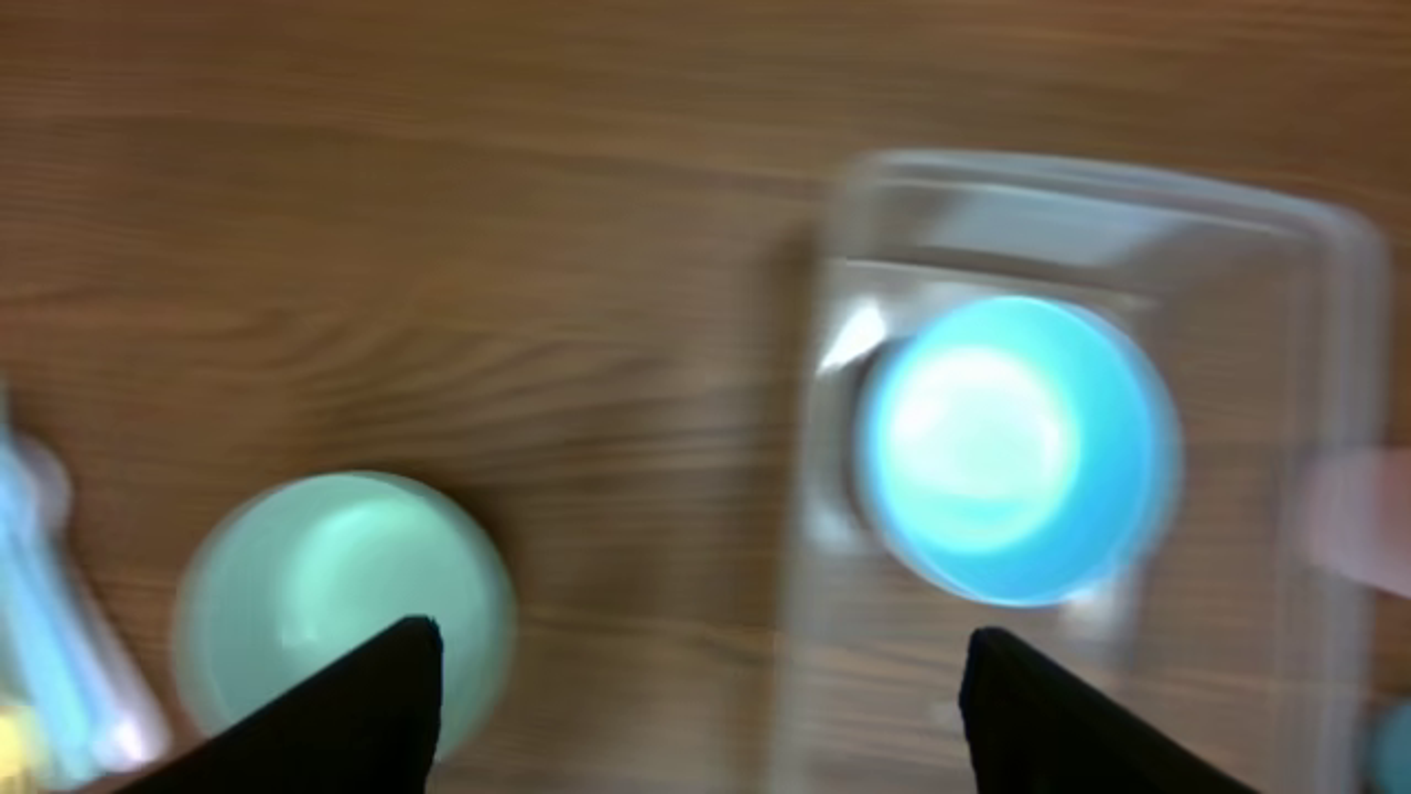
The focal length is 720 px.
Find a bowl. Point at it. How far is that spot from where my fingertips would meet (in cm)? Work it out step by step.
Where the fingertips would meet: at (700, 653), depth ≈ 9.5 cm
Bowl: at (349, 550), depth ≈ 31.7 cm
Forward = object depth − fingertip depth = 31.7 − 9.5 = 22.2 cm
Right of the fingertips ≈ -15.9 cm
Down from the fingertips ≈ 3.3 cm
Total distance = √(forward² + right² + down²) = √(22.2² + (-15.9)² + 3.3²) = 27.5 cm
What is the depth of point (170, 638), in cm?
31.5
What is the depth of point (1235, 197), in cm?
24.5
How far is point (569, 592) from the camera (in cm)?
32.4
